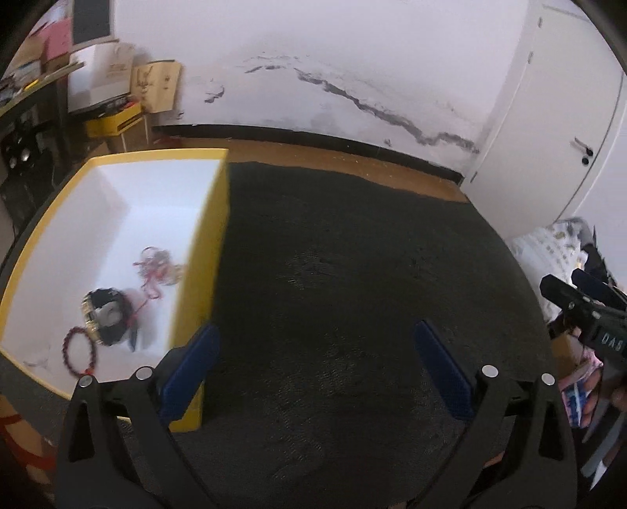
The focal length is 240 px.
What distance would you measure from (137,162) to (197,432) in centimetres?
34.3

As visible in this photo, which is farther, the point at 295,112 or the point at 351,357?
the point at 295,112

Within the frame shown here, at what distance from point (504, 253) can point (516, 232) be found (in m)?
1.129

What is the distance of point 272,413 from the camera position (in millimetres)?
192

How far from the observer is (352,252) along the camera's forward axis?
0.353 metres

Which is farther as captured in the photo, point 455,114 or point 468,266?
point 455,114

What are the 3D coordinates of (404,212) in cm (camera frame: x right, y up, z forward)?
(18.1, 8.3, 45.4)

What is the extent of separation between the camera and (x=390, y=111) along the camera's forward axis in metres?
1.357

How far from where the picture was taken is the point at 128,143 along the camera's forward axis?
927 mm

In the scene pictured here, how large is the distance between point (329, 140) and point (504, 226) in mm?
1367

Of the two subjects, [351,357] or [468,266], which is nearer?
[351,357]

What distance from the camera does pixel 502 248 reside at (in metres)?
0.477

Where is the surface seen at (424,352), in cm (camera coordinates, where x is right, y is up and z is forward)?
(5.1, -4.5, 9.5)

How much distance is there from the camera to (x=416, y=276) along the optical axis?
0.348 metres

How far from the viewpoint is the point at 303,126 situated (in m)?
1.433

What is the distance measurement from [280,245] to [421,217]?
0.305 meters

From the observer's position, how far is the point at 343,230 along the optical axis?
380 mm

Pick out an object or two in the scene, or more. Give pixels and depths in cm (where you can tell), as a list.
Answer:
- dark red bead bracelet (80, 353)
- yellow box (214, 243)
- dark mat (353, 274): 32.6 cm
